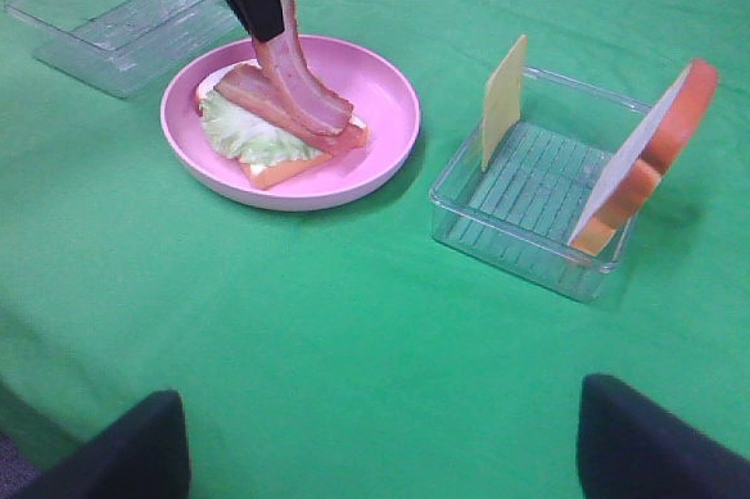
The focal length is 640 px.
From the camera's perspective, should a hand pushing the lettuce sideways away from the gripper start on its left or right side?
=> Right
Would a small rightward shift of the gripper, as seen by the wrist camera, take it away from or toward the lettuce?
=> Away from
